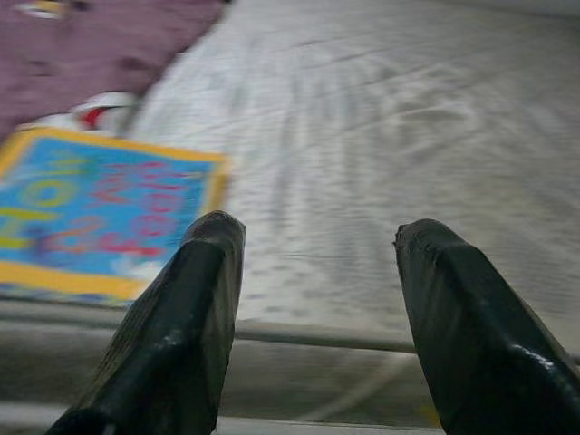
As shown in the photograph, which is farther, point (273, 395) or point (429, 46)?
point (429, 46)

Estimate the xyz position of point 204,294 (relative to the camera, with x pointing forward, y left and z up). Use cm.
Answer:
(6.3, 1.5, -1.4)

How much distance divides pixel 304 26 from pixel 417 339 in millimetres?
850

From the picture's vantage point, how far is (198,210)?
0.299 meters

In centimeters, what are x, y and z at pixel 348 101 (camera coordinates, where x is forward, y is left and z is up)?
(52.2, -8.3, 15.9)

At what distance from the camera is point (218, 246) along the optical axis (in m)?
0.074

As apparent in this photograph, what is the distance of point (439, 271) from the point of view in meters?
0.073

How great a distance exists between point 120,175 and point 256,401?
0.210 meters

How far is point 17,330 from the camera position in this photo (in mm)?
219

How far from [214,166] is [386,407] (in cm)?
23.8

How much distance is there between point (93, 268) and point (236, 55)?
1.567 ft

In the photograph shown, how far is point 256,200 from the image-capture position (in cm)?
33.2

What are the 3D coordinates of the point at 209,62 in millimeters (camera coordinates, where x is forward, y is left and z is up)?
(575, 125, 236)

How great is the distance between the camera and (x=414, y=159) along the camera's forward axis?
41.9cm

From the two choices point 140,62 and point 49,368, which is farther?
point 140,62

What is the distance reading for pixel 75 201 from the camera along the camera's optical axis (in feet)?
0.927

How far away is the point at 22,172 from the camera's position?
294 millimetres

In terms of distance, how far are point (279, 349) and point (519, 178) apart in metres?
0.349

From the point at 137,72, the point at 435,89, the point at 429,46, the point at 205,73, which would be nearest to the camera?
the point at 137,72

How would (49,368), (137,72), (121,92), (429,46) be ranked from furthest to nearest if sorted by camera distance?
1. (429,46)
2. (137,72)
3. (121,92)
4. (49,368)

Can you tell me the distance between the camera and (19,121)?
0.327m

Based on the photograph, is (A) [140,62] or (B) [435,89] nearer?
(A) [140,62]

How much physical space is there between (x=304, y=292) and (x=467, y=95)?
50.3cm
